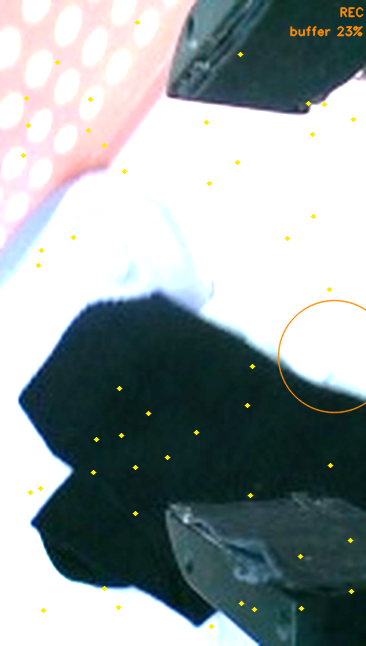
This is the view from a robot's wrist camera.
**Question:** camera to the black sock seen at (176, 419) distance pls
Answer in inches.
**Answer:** It's 8.8 inches away.

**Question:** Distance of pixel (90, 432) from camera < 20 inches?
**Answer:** yes

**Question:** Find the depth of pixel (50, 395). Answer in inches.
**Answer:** Estimated at 9.5 inches.

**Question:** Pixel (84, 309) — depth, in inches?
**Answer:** About 9.4 inches from the camera.

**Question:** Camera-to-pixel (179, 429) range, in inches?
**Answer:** Somewhere near 8.7 inches.

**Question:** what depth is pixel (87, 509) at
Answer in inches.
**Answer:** Looks like 9.3 inches.

